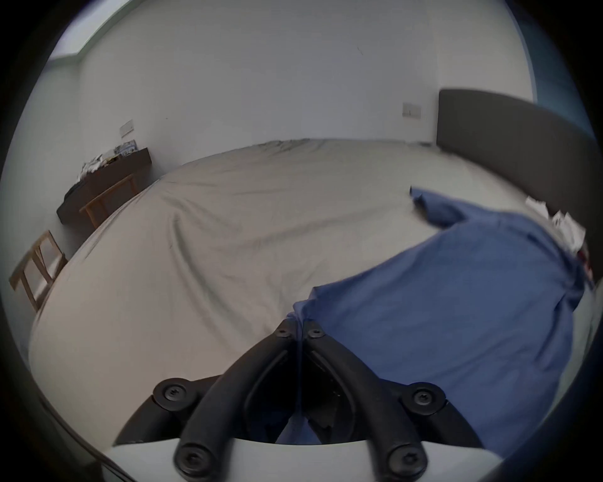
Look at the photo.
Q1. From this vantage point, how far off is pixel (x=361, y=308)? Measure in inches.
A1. About 6.1 inches.

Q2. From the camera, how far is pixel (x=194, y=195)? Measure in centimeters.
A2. The depth is 43.4 centimeters.

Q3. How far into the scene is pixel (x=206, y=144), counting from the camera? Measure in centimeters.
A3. Estimated at 100.4 centimeters.

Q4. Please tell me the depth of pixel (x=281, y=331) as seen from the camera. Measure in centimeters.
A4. Maybe 9.0 centimeters.

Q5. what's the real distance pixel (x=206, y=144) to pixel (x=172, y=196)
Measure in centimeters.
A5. 79.3 centimeters or so.

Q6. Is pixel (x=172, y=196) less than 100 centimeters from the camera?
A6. Yes.

